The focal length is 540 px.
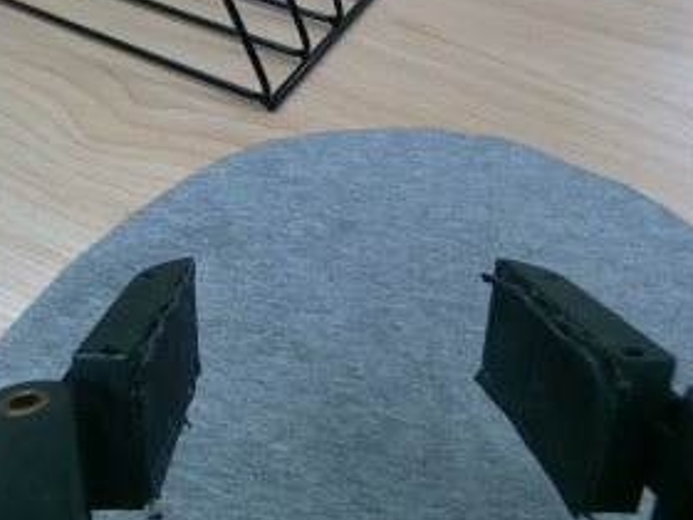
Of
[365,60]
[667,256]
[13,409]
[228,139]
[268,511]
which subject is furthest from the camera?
[365,60]

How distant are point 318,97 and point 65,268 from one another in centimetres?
12.1

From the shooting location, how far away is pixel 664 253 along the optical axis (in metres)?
0.181

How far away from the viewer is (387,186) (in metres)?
0.190

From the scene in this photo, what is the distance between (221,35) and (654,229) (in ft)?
0.623

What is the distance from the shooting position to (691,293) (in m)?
0.173

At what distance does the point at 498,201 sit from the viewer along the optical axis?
19.0 centimetres

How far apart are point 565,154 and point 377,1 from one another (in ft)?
0.397

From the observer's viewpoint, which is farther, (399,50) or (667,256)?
(399,50)

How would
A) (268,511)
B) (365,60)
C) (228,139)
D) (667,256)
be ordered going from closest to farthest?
(268,511)
(667,256)
(228,139)
(365,60)

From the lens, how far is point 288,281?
167mm

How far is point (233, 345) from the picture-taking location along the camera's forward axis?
0.153 metres

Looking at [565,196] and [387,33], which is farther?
[387,33]

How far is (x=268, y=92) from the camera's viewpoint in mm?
209

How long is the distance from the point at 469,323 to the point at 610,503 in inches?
3.61

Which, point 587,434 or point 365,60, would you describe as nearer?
point 587,434

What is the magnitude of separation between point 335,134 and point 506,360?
0.125 meters

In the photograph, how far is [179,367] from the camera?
88 millimetres

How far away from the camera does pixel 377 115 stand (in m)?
0.219

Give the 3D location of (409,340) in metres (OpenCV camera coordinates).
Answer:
(0.018, 0.024, 0.160)

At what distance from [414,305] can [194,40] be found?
15.9 centimetres

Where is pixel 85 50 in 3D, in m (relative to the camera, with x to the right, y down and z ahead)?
(-0.115, -0.092, 0.227)

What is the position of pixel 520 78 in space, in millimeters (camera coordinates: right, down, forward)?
(75, -79, 240)
